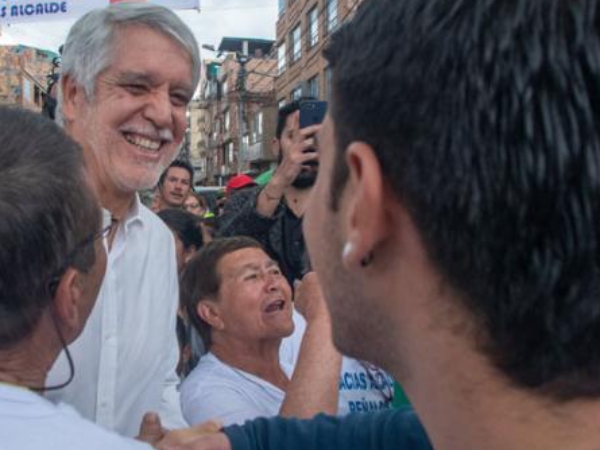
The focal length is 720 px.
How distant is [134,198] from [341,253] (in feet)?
4.95

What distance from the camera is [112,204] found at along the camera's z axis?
2232 millimetres

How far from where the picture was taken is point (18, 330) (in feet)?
3.80

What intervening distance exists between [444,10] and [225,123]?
216 feet

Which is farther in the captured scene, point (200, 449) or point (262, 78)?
point (262, 78)

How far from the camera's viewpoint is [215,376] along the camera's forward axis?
2.44 meters

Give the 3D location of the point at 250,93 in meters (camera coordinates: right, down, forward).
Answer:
(-3.29, -8.57, 46.45)

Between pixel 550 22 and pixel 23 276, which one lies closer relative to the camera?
pixel 550 22

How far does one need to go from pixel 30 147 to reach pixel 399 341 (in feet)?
2.27

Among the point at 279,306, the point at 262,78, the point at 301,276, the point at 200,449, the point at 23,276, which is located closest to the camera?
the point at 23,276

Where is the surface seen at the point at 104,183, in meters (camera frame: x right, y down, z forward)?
(-0.61, -0.13, 2.20)

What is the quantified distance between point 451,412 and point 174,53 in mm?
1671

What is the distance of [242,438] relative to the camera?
4.79 feet

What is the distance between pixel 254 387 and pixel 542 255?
185 cm

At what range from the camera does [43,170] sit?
1.16m

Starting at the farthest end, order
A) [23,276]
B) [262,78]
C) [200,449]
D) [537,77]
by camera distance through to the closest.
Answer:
[262,78] > [200,449] > [23,276] > [537,77]

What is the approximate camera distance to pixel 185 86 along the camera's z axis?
2.30 meters

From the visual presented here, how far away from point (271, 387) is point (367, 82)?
1.87 metres

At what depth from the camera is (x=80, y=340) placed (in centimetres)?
195

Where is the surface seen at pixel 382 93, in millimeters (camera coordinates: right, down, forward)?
(90, -146, 804)

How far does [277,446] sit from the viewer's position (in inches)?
56.4

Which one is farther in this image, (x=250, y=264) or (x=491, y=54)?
(x=250, y=264)

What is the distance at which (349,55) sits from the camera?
87 centimetres
